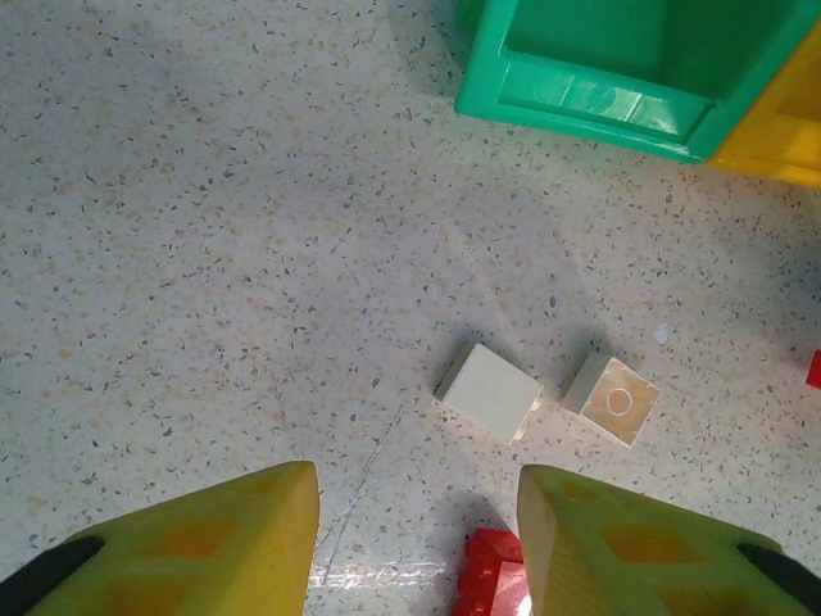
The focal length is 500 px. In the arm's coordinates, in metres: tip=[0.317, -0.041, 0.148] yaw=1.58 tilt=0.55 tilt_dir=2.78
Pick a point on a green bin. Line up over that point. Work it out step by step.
Green bin: at (613, 89)
Where the gripper would land: (353, 394)
Offset right in the picture ~ 0.101 m
Offset up in the picture ~ 0.127 m
Picture right, in the arm's axes = (cos(yaw), sin(yaw)) = (cos(1.58), sin(1.58)) = (-0.009, 1.000)
Picture up, in the arm's axes = (-sin(yaw), cos(yaw)) = (-1.000, -0.009)
Move = offset right * picture right + offset up * picture up = 0.101 * (-0.009, 1.000) + 0.127 * (-1.000, -0.009) = (-0.128, 0.100) m
Target = tip + move = (0.317, -0.041) + (-0.128, 0.100) = (0.189, 0.059) m
Distance to move = sqrt((-0.128)**2 + 0.100**2) = 0.162 m
Lined up before the move (within 0.02 m)? 0.162 >= 0.02, so no
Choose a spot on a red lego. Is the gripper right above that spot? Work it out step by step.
Red lego: at (491, 580)
Where the gripper would land: (353, 394)
Offset right in the picture ~ 0.057 m
Offset up in the picture ~ -0.078 m
Picture right, in the arm's axes = (cos(yaw), sin(yaw)) = (cos(1.58), sin(1.58)) = (-0.009, 1.000)
Picture up, in the arm's axes = (-sin(yaw), cos(yaw)) = (-1.000, -0.009)
Move = offset right * picture right + offset up * picture up = 0.057 * (-0.009, 1.000) + (-0.078) * (-1.000, -0.009) = (0.077, 0.058) m
Target = tip + move = (0.317, -0.041) + (0.077, 0.058) = (0.394, 0.017) m
Distance to move = sqrt(0.077**2 + 0.058**2) = 0.096 m
Lined up (within 0.02 m)? 0.096 >= 0.02, so no
